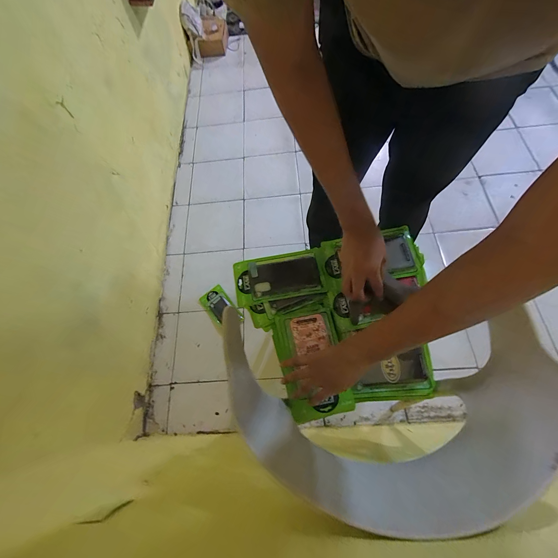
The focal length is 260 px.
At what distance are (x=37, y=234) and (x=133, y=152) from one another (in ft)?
2.03

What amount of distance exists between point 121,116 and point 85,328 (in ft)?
2.73

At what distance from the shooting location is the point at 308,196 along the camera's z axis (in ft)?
4.22

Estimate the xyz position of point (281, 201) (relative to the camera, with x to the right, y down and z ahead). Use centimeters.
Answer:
(1.5, -39.8, 130.9)

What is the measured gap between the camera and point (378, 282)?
16.87 inches

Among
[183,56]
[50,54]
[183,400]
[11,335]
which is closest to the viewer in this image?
[11,335]

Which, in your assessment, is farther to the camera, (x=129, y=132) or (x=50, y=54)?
(x=129, y=132)

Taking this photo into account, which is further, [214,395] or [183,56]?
[183,56]

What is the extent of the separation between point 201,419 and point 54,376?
0.50 metres

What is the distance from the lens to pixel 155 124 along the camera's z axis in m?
1.27

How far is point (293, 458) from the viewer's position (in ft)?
1.09

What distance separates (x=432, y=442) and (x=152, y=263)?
1239 millimetres

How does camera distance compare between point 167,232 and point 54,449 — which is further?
point 167,232

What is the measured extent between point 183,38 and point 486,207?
6.921 feet

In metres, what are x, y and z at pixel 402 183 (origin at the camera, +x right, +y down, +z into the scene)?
(0.295, -0.228, 0.611)

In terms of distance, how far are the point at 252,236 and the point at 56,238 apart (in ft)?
2.42

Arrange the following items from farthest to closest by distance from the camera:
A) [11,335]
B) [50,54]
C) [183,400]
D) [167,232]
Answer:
[167,232] > [183,400] > [50,54] > [11,335]

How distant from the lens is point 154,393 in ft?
3.35

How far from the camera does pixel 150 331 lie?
106.6cm

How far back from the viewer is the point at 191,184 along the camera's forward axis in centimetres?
138.2

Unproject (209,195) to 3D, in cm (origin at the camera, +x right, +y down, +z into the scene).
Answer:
(-36.9, -44.4, 135.3)

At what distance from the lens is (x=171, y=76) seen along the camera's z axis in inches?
57.59

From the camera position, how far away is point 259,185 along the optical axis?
53.30 inches
